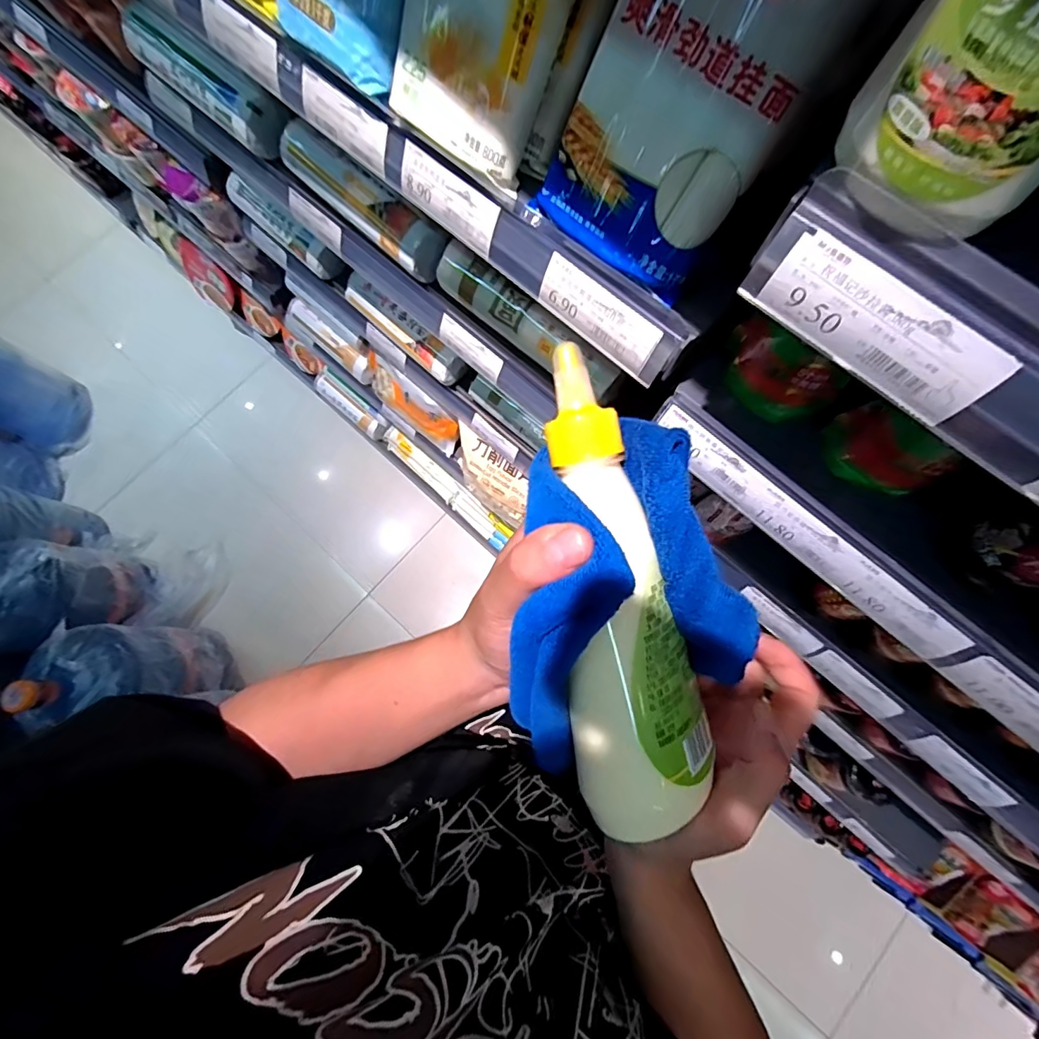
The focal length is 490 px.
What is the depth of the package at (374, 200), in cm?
57.6
